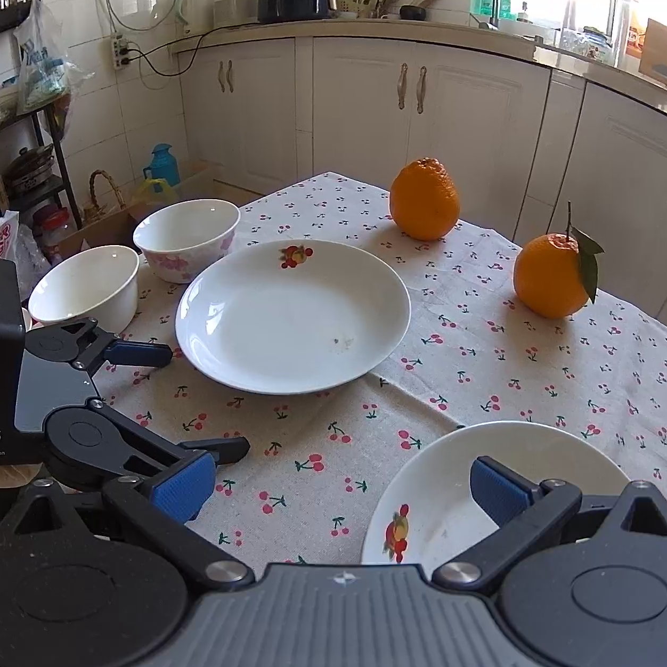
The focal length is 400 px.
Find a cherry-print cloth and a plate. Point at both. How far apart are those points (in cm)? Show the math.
Cherry-print cloth: pixel (601, 373), depth ≈ 30.9 cm
Plate: pixel (278, 318), depth ≈ 33.4 cm
Gap in the image plane ≈ 29.5 cm
Depth gap = 33.4 − 30.9 = 2.5 cm
Total distance = √(gap in the image plane² + depth gap²) = √(29.5² + 2.5²) = 29.6 cm
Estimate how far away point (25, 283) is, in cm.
90.0
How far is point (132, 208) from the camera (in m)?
0.99
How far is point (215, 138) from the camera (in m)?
1.51
